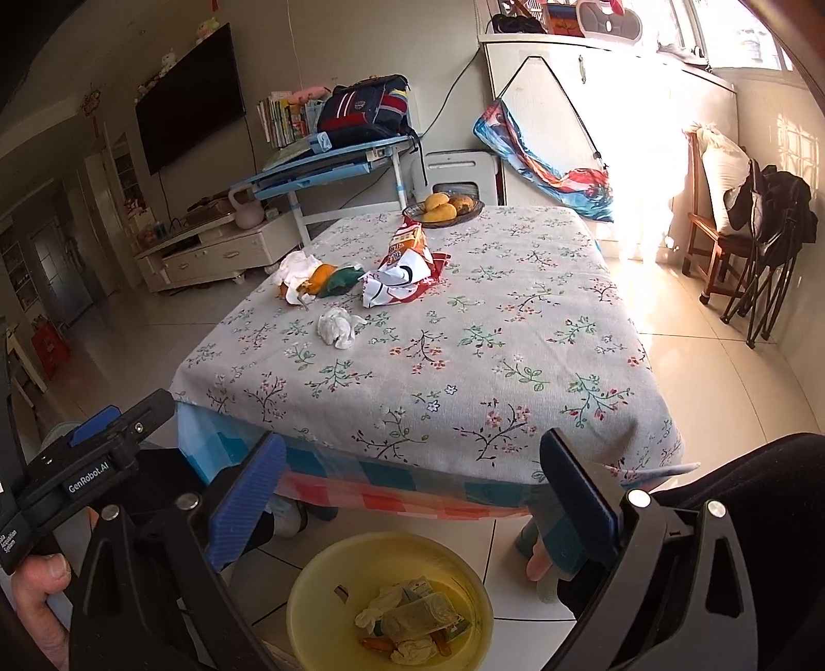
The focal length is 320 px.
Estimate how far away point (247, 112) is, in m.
1.292
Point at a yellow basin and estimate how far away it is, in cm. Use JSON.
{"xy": [329, 582], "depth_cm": 30.1}
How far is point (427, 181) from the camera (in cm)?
120.0
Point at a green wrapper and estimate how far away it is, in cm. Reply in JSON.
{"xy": [342, 280], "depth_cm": 35.5}
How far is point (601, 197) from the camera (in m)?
0.981
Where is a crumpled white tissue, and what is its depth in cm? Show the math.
Position in the image: (337, 326)
Endpoints: (328, 344), (347, 310)
Apparent span = sqrt((347 - 328)**2 + (344 - 310)**2) = 39 px
True span ~ 3.8 cm
Depth = focal length * true span / apparent span = 320 * 3.8 / 39 = 31.2 cm
